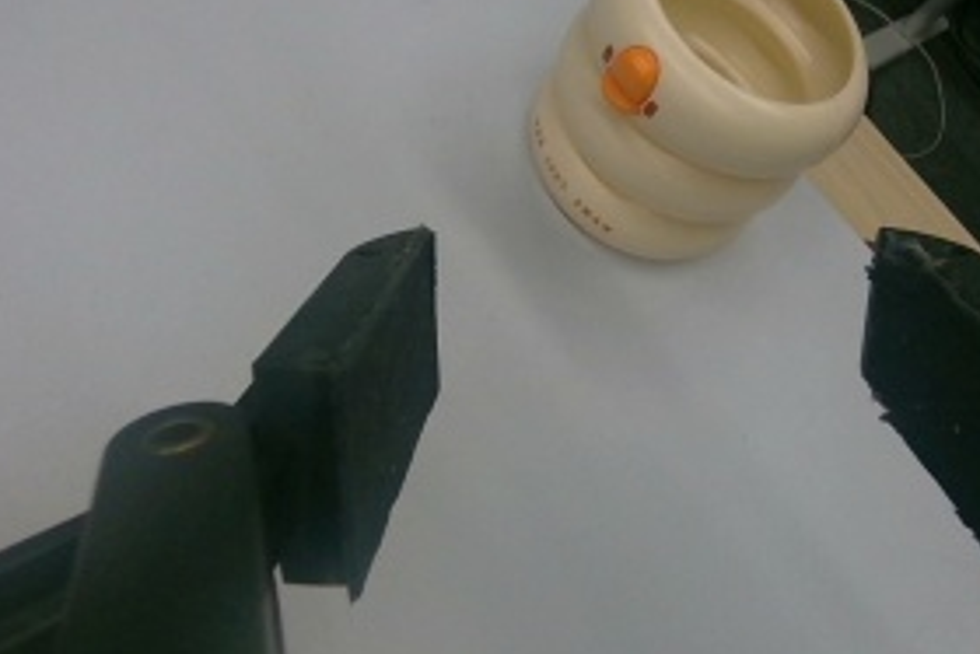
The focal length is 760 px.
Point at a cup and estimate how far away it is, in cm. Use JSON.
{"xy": [701, 82], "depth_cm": 22.9}
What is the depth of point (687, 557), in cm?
26.3
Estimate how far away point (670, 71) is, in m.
0.23
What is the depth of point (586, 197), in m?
0.28
